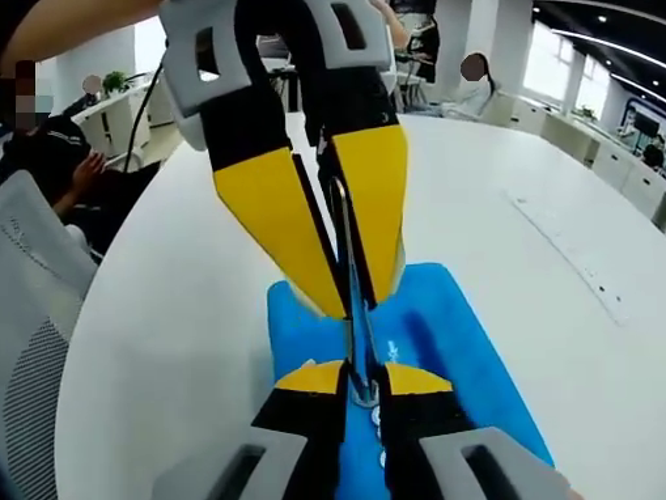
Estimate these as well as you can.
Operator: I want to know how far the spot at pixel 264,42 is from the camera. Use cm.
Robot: The depth is 76.5 centimeters.
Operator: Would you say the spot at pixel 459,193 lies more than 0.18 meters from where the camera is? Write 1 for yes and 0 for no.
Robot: 1
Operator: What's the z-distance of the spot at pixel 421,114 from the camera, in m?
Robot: Around 1.956 meters.
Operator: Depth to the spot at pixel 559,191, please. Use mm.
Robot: 420 millimeters.
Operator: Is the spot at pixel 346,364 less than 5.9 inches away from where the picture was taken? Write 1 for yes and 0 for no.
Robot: 1
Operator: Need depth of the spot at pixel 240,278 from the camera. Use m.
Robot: Looks like 0.243 meters.
